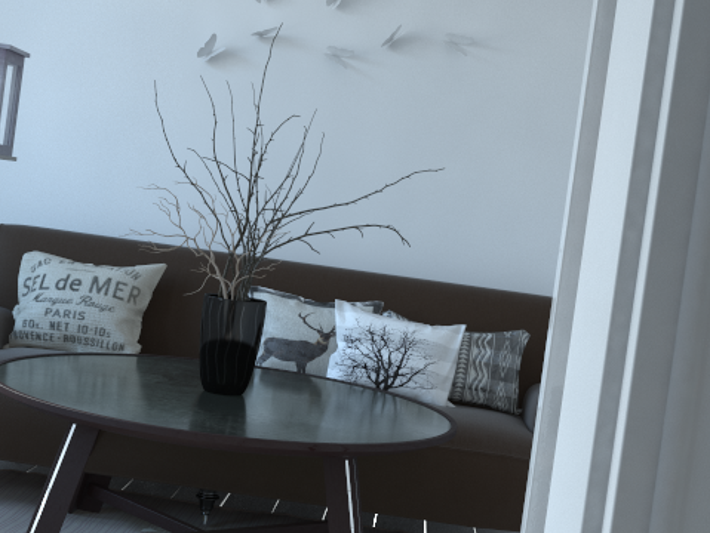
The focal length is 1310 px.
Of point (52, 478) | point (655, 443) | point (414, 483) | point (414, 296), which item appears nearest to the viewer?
point (655, 443)

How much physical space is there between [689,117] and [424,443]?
8.19ft

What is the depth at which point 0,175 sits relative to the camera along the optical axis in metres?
5.03

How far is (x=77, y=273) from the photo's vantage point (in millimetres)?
4603

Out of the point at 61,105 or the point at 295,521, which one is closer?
the point at 295,521

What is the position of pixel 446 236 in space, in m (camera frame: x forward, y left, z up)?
(4.95, -0.35, 0.11)

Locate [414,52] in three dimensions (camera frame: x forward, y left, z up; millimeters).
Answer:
(4925, -223, 807)

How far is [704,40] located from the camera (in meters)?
0.92

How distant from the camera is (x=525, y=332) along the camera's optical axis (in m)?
4.60

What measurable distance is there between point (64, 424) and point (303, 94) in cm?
161

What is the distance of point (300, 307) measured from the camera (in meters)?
4.52

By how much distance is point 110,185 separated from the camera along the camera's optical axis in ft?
16.4

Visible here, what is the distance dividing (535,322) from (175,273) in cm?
130

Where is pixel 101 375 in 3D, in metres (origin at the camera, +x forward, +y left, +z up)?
(3.74, 0.72, -0.31)

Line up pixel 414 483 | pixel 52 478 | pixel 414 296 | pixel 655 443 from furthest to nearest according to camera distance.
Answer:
pixel 414 296 > pixel 414 483 > pixel 52 478 > pixel 655 443

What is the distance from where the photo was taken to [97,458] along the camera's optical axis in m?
4.05

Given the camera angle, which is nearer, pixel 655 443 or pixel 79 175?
pixel 655 443

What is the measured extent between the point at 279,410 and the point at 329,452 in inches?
15.8

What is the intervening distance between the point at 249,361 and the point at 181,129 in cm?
157

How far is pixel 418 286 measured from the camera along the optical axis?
4.74 meters

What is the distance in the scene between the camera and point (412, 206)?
4951mm

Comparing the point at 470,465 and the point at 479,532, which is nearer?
the point at 470,465

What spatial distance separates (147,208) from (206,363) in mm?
1479
